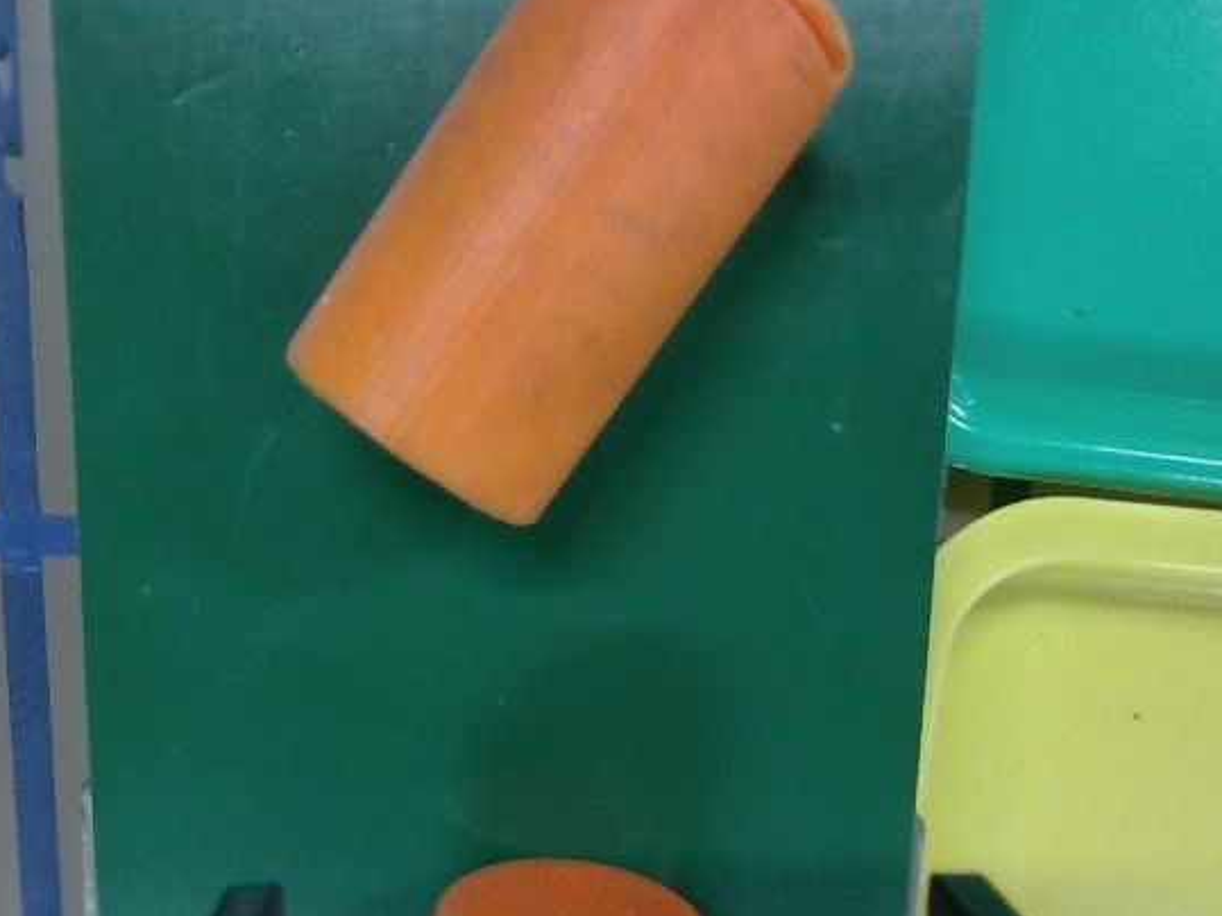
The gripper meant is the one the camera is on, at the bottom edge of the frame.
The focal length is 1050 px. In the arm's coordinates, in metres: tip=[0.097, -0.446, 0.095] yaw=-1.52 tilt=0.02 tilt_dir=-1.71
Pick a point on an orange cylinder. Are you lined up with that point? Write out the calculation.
Orange cylinder: at (631, 114)
Where the gripper would land: (583, 823)
Gap right in the image ≈ 0.005 m
Gap up in the image ≈ 0.112 m
Image right, in the arm's axes = (cos(yaw), sin(yaw)) = (cos(-1.52), sin(-1.52)) = (0.051, -0.999)
Image up, in the arm's axes = (-sin(yaw), cos(yaw)) = (0.999, 0.051)
Move = gap right · image right + gap up · image up = 0.005 · (0.051, -0.999) + 0.112 · (0.999, 0.051) = (0.112, 0.001) m
New position = tip + move = (0.097, -0.446) + (0.112, 0.001) = (0.209, -0.445) m
Length of the move = √(0.112² + 0.001²) = 0.112 m
Lined up (within 0.02 m)? 0.112 ≥ 0.02, so no
